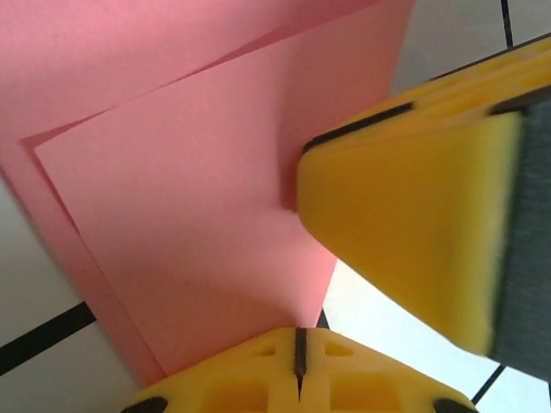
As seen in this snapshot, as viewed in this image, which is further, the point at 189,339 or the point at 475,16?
the point at 475,16

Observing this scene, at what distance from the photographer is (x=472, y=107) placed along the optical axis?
62mm

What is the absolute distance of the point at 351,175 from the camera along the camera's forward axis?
6.9cm

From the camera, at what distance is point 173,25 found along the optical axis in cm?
7.4

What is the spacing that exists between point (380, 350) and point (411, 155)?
0.241 feet

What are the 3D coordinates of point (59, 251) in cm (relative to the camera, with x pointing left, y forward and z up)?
(3.4, 6.8, -0.7)

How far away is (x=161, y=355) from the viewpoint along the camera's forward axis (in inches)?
3.15

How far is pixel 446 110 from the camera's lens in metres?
0.065

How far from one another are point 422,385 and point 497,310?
0.019 meters

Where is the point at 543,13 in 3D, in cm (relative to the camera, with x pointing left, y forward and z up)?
(-9.5, 14.4, 6.8)

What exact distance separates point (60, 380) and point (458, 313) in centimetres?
6.3

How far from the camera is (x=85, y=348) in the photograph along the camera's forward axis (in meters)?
0.073

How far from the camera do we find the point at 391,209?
0.064m

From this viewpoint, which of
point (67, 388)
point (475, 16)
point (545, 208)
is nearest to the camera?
point (545, 208)

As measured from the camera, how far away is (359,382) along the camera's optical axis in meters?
0.072

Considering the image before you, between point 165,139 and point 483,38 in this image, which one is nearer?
point 165,139

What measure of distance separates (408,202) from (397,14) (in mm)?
64

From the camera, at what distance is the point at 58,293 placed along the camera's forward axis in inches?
2.73

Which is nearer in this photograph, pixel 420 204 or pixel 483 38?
pixel 420 204

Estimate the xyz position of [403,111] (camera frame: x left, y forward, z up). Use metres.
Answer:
(-0.023, 0.076, 0.017)

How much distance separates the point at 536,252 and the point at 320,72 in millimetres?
57

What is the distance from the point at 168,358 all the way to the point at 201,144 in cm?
4.0

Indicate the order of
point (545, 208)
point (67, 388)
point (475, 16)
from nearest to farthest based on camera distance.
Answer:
point (545, 208)
point (67, 388)
point (475, 16)
